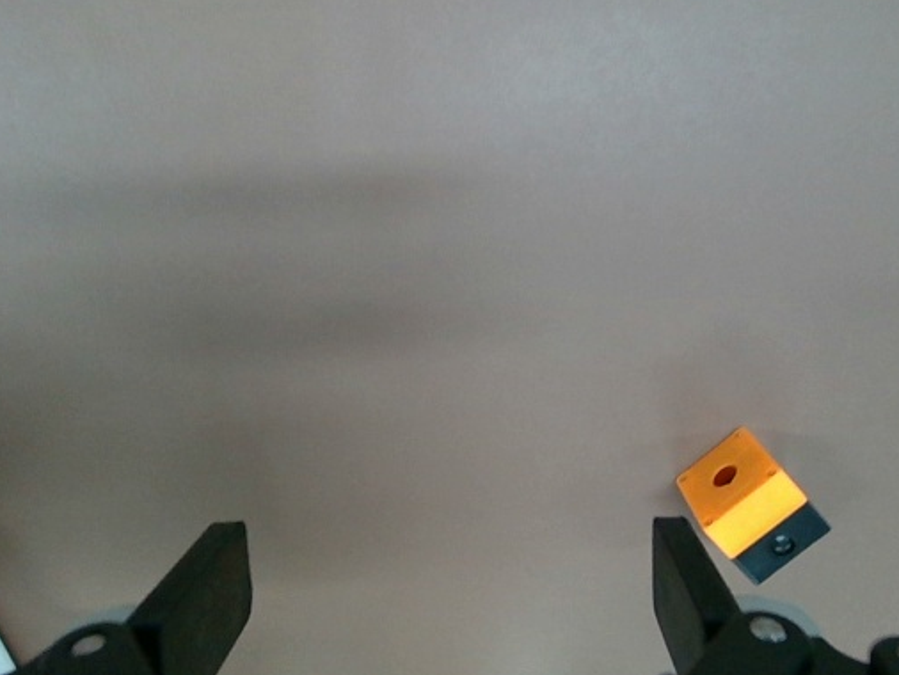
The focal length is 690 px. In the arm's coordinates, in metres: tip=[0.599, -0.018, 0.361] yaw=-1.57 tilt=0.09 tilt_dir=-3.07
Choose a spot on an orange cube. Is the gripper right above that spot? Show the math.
Orange cube: pixel (741, 498)
Spot straight below the gripper: (473, 258)
Error right in the picture ≈ 0.189 m
Error up in the picture ≈ -0.166 m
Picture right, in the arm's axes = (cos(yaw), sin(yaw)) = (cos(-1.57), sin(-1.57)) = (0.001, -1.000)
Picture up, in the arm's axes = (-sin(yaw), cos(yaw)) = (1.000, 0.001)
Move = error right × picture right + error up × picture up = 0.189 × (0.001, -1.000) + (-0.166) × (1.000, 0.001) = (-0.166, -0.189) m
Goal = tip + move = (0.599, -0.018) + (-0.166, -0.189) = (0.433, -0.207) m
Distance to move = √((-0.166)² + (-0.189)²) = 0.252 m
Lined up (within 0.02 m)? 0.252 ≥ 0.02, so no
